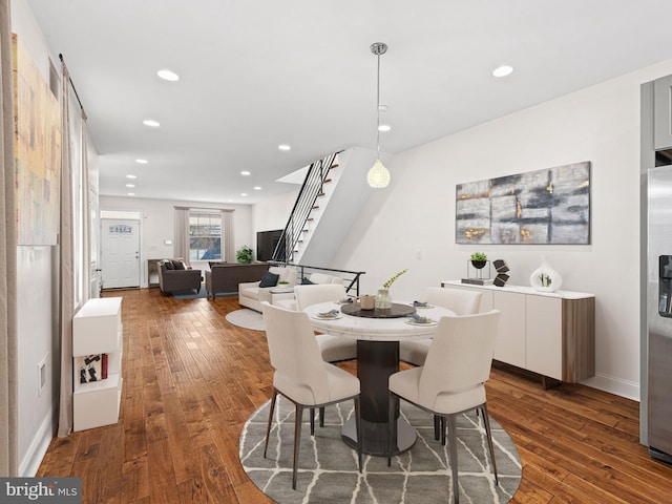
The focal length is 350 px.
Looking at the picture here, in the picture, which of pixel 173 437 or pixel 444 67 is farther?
pixel 444 67

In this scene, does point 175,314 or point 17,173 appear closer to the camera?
point 17,173

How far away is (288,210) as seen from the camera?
9430mm

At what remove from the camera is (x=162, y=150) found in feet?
17.6

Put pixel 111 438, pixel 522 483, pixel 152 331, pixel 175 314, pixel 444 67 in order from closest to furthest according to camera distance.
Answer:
pixel 522 483
pixel 111 438
pixel 444 67
pixel 152 331
pixel 175 314

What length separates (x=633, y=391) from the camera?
288 cm

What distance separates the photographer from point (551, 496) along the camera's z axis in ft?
5.86

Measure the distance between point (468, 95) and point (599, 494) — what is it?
3.14 metres

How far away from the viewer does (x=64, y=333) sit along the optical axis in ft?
7.97

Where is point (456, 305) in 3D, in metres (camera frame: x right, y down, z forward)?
(0.96, 0.42, 2.80)

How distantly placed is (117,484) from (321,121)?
368 centimetres

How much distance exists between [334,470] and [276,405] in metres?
0.94

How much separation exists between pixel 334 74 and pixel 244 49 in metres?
0.75

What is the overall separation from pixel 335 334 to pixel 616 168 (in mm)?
2860

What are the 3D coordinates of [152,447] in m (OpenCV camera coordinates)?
(-1.16, 1.24, 2.22)

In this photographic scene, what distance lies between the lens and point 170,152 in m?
5.48

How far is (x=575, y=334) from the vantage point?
2961 mm

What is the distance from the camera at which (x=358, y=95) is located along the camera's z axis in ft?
11.0

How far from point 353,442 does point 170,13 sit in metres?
2.94

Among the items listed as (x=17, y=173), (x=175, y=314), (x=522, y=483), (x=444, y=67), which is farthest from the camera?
(x=175, y=314)

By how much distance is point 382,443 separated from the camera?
2207mm

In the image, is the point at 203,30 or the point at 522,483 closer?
the point at 522,483

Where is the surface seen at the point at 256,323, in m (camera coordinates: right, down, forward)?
(-1.26, 1.14, 5.56)
